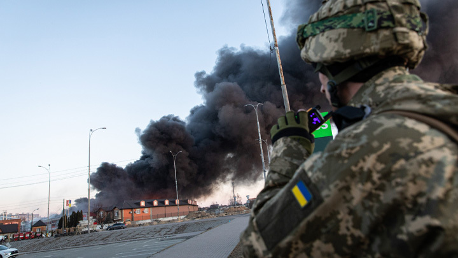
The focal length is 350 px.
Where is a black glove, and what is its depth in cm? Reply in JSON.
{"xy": [294, 129], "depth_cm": 97.0}
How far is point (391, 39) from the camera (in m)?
0.962
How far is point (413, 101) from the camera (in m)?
0.946
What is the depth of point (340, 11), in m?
0.967
